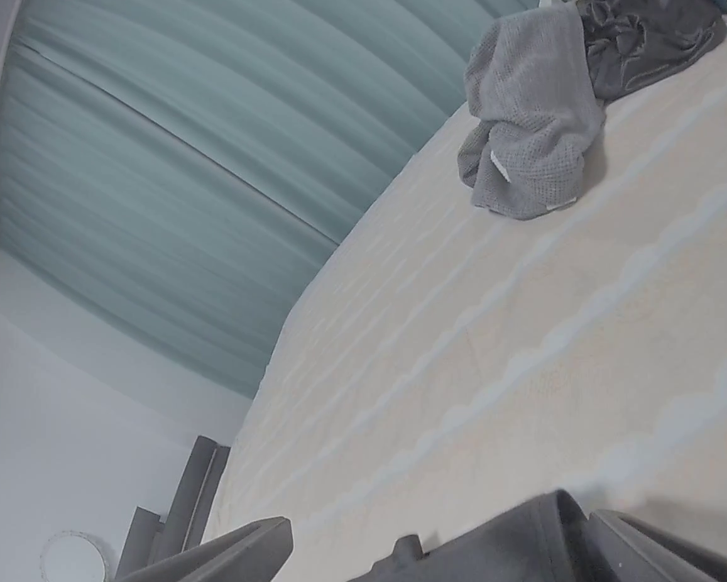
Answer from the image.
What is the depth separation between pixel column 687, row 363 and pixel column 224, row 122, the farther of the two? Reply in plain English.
Seen from the camera, pixel column 224, row 122 lies further off than pixel column 687, row 363 by about 4.3 ft.
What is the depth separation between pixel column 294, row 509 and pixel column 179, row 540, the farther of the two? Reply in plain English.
Seen from the camera, pixel column 179, row 540 lies further off than pixel column 294, row 509 by about 4.3 ft.
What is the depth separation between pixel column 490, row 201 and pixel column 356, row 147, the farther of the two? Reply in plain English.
Seen from the camera, pixel column 356, row 147 lies further off than pixel column 490, row 201 by about 3.7 ft.
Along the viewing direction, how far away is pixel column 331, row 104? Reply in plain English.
Relative to the camera, pixel column 331, row 104 sits at a depth of 4.3 ft.
